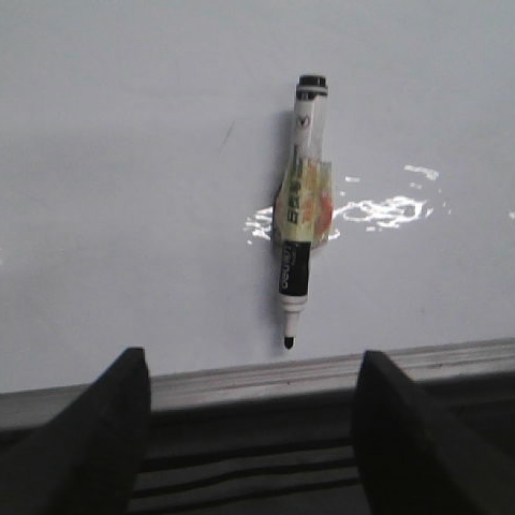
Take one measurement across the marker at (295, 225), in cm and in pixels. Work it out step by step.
True size ~ 12.8 cm
Endpoints: (284, 340), (310, 75)
Size in the image = sqrt((310 - 284)**2 + (340 - 75)**2) = 266 px
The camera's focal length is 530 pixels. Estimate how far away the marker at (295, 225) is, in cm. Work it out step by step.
Distance from the camera = focal length * true size / size in the image = 530 * 12.8 / 266 = 25.5 cm
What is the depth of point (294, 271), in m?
0.255
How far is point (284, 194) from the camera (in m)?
0.255
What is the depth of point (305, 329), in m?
0.285
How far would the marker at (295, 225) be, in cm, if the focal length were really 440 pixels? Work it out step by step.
Distance from the camera = focal length * true size / size in the image = 440 * 12.8 / 266 = 21.2 cm
